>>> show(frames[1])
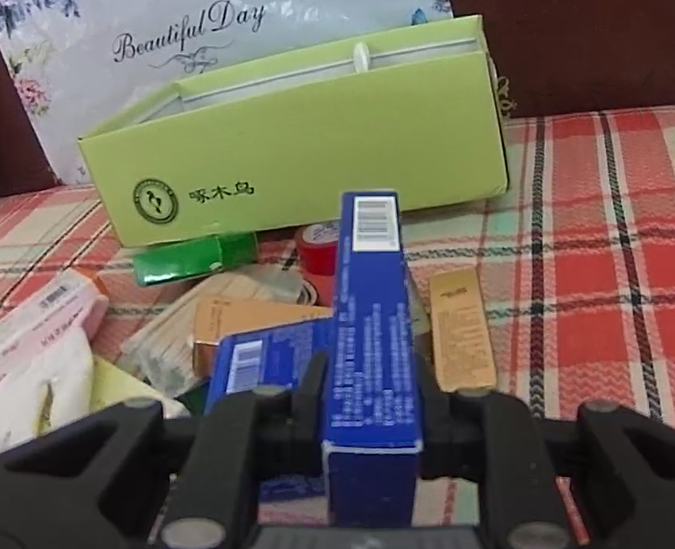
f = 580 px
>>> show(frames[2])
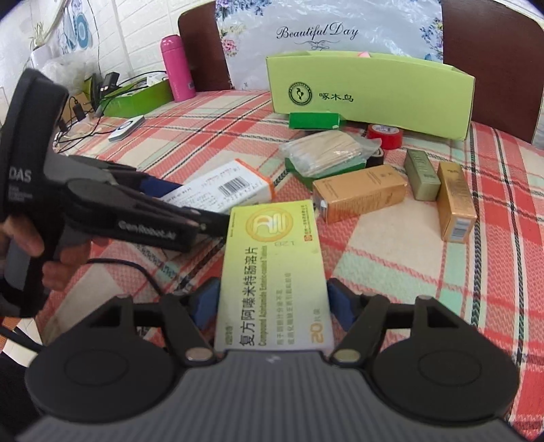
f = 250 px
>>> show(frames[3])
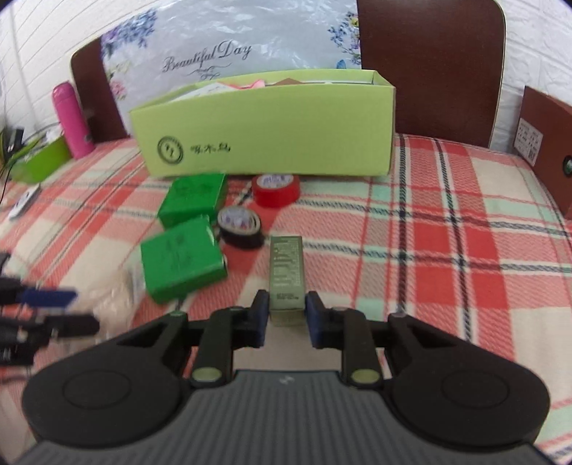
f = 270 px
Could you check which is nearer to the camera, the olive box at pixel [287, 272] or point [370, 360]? Point [370, 360].
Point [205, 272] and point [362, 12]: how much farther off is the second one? Approx. 6.9cm.
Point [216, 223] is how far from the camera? Approx. 23.9cm.
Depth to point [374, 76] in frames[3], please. Approx. 30.4cm.
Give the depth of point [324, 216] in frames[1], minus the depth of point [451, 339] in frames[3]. 30.5cm.
